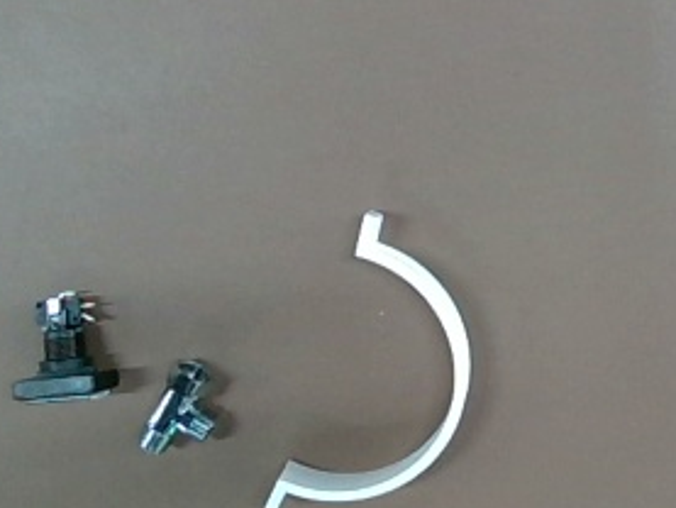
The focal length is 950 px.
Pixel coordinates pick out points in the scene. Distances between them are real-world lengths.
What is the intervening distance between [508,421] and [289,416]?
5.36 inches

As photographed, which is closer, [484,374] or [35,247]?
[484,374]

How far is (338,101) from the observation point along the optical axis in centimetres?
56.8

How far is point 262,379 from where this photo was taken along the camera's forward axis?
60.5 cm

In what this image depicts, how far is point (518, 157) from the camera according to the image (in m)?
0.550

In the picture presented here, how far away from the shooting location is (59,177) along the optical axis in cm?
61.1

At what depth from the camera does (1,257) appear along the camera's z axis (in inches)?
24.70

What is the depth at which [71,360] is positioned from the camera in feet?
2.017

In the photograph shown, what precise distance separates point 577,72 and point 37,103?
1.062 feet

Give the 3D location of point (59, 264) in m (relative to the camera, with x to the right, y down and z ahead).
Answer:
(-0.166, 0.006, 0.620)

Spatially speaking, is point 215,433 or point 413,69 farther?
point 215,433

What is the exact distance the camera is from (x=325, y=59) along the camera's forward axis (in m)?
0.566

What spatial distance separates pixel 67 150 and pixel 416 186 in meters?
0.212

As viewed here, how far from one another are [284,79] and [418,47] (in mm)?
82

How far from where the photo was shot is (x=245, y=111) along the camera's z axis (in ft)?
1.905

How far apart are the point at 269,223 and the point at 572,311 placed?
0.190 metres

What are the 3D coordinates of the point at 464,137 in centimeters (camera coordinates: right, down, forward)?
(7.5, -6.9, 55.5)

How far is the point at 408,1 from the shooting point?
55.0cm

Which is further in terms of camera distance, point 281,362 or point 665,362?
point 281,362

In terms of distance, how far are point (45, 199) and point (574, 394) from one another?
0.344 metres

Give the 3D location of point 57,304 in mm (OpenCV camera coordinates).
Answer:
(-165, 29, 613)
